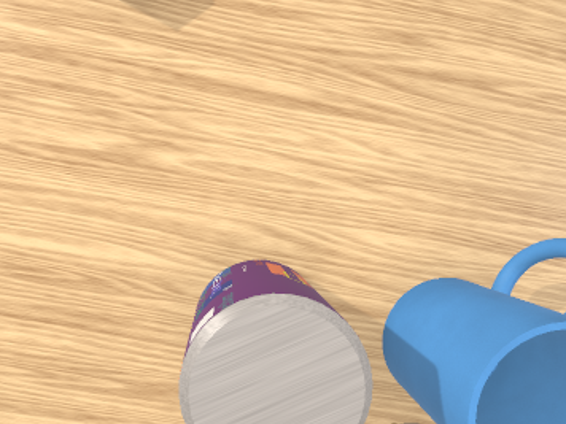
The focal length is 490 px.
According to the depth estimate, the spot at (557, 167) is 31 cm from the camera.
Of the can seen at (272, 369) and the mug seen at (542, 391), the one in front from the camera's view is the can.
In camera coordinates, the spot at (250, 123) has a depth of 28 cm.
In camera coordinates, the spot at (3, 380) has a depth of 27 cm.
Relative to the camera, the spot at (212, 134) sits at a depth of 28 cm.
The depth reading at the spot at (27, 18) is 27 cm.
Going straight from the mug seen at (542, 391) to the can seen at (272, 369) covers 16 cm.
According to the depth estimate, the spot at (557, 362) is 26 cm from the camera.
